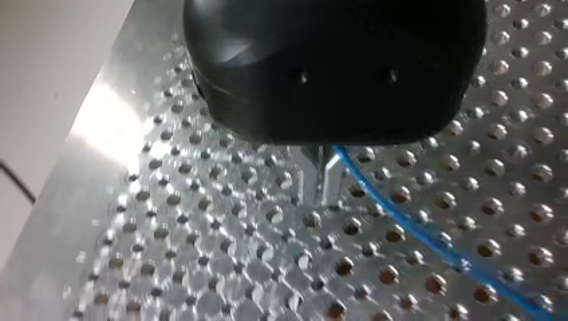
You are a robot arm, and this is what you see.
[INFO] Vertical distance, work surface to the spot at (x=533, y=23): 0.0 cm
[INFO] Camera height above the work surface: 19.8 cm
